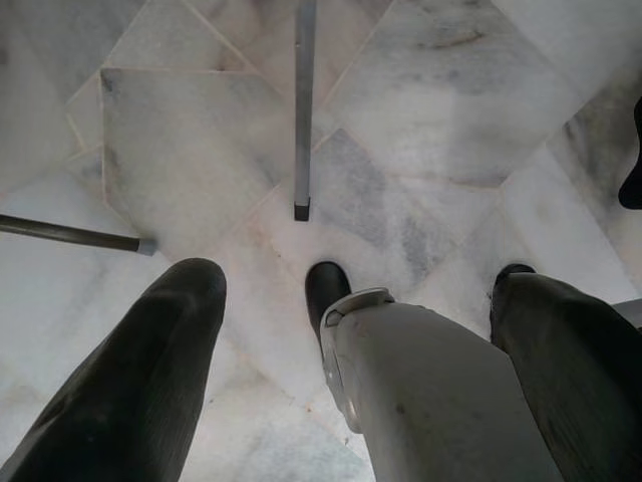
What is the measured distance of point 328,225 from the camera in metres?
0.62

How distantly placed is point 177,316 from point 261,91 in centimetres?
60.1

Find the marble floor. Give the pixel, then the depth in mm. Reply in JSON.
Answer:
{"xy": [202, 140], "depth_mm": 616}

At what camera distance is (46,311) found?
609 millimetres

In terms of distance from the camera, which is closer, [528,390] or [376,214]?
[528,390]

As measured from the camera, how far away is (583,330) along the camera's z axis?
7.2 cm

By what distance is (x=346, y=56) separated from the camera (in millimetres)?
626

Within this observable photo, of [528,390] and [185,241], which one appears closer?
[528,390]

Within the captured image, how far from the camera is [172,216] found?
61.5 centimetres

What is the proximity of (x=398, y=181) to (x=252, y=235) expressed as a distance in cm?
23.8

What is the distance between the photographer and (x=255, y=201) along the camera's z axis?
0.62 m

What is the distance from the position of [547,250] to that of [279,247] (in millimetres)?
414

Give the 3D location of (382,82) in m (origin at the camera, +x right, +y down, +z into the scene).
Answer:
(0.090, -0.242, 0.628)

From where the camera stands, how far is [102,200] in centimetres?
61.1

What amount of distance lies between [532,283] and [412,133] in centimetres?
57.2

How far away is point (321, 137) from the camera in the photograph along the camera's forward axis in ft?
2.04

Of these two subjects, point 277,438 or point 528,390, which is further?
point 277,438

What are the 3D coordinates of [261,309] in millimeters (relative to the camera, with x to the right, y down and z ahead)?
(-95, 105, 619)
